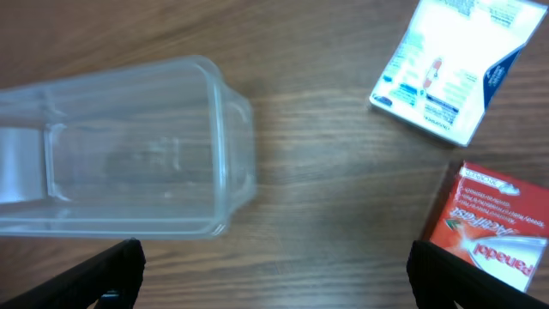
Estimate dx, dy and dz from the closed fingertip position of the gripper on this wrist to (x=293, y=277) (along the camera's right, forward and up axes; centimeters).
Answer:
(2.2, 18.8, -9.2)

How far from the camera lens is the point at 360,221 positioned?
264 mm

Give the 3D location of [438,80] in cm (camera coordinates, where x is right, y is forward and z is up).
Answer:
(12.8, 21.2, 5.6)

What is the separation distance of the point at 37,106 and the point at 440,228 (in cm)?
45.7

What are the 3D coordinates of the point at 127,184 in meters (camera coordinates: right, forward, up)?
(-0.178, 0.340, -0.038)

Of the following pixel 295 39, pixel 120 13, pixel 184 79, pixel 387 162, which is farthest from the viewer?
pixel 120 13

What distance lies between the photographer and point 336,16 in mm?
270

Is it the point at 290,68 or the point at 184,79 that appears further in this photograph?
the point at 184,79

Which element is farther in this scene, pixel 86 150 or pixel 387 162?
pixel 86 150

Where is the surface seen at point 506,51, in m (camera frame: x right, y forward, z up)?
(0.172, 0.202, 0.074)

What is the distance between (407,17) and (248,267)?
29.1cm

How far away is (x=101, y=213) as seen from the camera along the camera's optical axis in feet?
1.153

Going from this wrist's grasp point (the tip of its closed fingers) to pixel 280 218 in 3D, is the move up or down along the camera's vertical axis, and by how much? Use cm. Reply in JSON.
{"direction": "down", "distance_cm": 3.2}

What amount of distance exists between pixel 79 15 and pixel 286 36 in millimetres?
286

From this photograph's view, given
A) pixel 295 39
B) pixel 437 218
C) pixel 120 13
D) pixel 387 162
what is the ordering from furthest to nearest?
1. pixel 120 13
2. pixel 295 39
3. pixel 387 162
4. pixel 437 218

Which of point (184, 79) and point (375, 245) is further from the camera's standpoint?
point (184, 79)

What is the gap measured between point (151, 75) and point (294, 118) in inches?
7.14

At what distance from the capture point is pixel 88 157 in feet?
1.172

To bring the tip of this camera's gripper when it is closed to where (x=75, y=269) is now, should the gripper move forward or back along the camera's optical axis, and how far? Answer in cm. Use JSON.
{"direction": "back", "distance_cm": 2.4}

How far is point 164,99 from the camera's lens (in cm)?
32.5

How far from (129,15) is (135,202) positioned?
0.753 feet

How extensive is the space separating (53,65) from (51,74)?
0.040ft

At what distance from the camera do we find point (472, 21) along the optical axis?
206mm

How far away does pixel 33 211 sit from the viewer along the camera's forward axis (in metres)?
0.383

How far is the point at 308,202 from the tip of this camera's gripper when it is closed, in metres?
0.188

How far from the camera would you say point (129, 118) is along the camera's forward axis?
33.9cm

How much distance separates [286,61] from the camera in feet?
0.934
